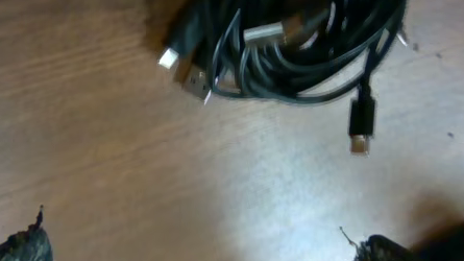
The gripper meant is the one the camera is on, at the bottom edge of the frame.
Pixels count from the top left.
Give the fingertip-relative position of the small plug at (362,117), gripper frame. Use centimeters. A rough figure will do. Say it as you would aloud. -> Six centimetres to the right, two centimetres up and five centimetres forward.
